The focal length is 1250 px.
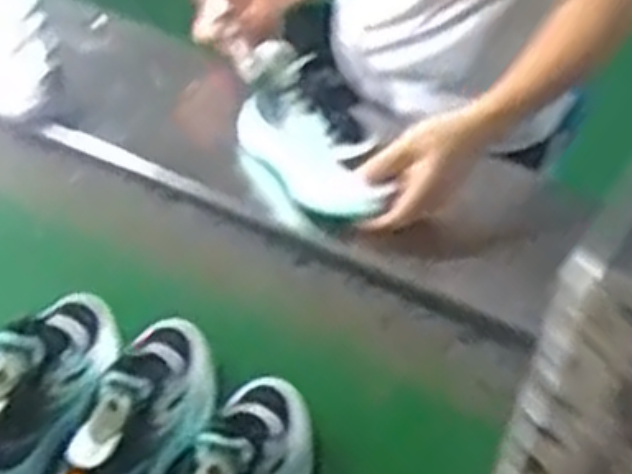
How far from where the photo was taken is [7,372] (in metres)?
0.97

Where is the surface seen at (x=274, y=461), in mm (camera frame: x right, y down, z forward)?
(-33, 179, 988)

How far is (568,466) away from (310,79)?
38.20 inches

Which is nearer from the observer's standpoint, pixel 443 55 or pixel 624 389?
pixel 624 389

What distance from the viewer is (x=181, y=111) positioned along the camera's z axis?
1440mm

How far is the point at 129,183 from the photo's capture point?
1322mm

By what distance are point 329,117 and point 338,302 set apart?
0.608ft

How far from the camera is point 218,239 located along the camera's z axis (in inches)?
50.55

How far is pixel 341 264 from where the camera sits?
1264mm

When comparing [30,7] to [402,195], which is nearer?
[402,195]

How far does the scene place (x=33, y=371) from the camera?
999mm

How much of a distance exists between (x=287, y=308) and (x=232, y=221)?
0.353ft

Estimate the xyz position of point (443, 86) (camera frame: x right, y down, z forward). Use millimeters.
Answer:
(148, -175, 1457)

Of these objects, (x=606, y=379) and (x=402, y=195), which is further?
(x=402, y=195)

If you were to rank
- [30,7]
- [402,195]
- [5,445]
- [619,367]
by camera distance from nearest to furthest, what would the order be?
[619,367] < [5,445] < [402,195] < [30,7]

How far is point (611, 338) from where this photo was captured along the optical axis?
0.951 ft

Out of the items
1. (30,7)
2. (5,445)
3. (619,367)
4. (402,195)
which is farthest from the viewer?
(30,7)

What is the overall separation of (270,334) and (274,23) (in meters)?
0.40

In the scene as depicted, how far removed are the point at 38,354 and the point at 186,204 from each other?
13.57 inches

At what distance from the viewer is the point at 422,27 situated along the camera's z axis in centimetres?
140.2

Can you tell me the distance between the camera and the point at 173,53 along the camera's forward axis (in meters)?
1.44

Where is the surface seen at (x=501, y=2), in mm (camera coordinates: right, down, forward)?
(204, -259, 1389)

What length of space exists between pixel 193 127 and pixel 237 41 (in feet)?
0.55
